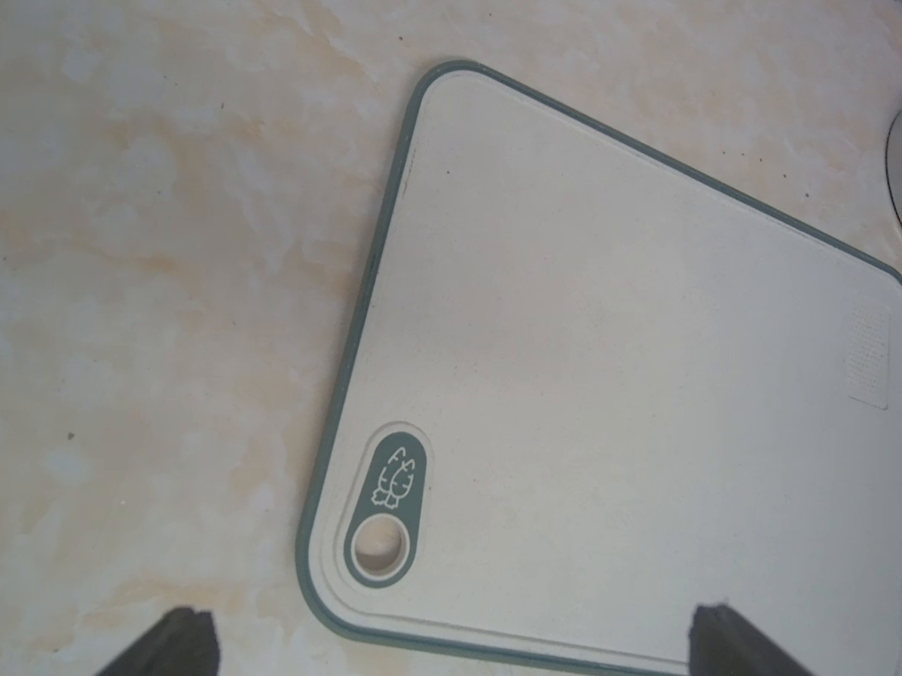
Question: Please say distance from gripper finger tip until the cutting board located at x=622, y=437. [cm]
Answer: 21.7 cm.

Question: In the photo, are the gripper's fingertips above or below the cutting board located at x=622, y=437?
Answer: Below.

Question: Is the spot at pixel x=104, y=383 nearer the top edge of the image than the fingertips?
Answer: Yes.

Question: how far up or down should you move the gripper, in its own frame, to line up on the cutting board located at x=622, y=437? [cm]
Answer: Down: 9.6 cm.

